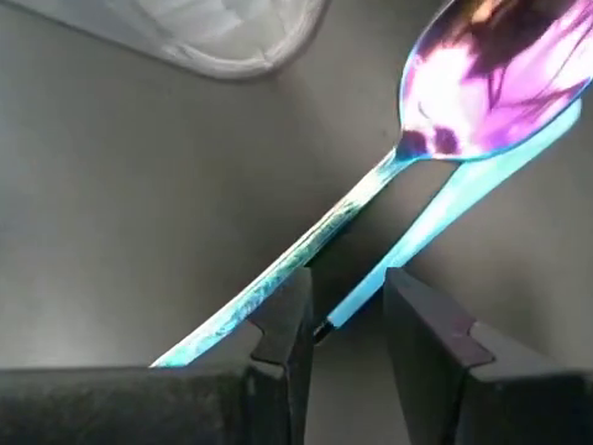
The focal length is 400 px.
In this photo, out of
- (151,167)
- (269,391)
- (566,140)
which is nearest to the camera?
(269,391)

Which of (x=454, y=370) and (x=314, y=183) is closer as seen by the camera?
(x=454, y=370)

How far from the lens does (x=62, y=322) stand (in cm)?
14.5

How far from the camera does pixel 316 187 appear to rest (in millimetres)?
133

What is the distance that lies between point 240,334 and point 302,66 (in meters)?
0.097

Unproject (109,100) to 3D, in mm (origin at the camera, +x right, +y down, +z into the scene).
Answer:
(-66, -43, 145)

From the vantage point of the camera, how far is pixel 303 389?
80mm

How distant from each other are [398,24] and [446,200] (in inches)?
2.36

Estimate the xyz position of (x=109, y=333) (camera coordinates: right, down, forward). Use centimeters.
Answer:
(-6.5, 3.8, 14.2)

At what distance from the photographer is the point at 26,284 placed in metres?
0.147

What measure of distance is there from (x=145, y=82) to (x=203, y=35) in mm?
26

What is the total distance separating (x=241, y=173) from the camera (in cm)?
13.7

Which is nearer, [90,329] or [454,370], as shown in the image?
[454,370]

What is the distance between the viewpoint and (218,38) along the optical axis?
0.455 ft

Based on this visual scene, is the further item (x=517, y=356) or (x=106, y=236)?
(x=106, y=236)

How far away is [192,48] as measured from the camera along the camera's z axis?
0.140 metres

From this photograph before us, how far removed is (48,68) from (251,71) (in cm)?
7.6

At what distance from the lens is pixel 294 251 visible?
0.131 meters

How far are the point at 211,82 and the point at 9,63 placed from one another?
0.256ft

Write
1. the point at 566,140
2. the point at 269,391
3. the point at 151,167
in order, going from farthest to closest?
1. the point at 151,167
2. the point at 566,140
3. the point at 269,391

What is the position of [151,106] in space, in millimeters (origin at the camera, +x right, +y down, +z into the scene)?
(-51, -40, 143)

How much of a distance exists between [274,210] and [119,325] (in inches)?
2.67

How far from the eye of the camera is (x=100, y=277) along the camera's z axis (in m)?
0.143
